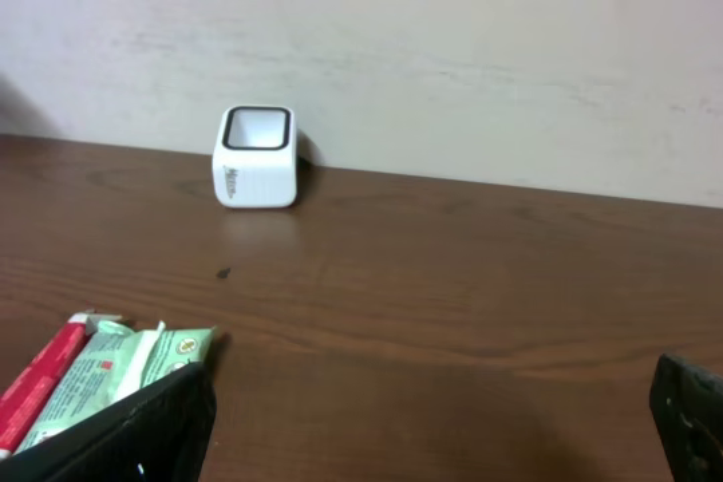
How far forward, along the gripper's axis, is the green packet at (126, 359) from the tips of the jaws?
~13.9cm

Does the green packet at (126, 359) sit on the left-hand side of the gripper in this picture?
yes

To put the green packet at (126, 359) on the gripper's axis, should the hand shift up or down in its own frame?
down

